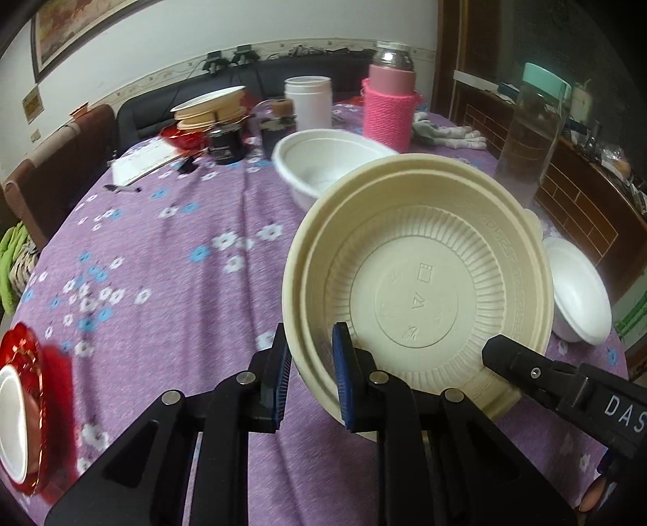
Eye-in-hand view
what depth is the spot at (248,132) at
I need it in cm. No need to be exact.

about 39 cm

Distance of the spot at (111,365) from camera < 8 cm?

no

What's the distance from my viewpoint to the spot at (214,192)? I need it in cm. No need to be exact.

about 30 cm

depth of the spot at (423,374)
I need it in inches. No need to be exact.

about 5 in

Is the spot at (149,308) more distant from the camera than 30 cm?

no

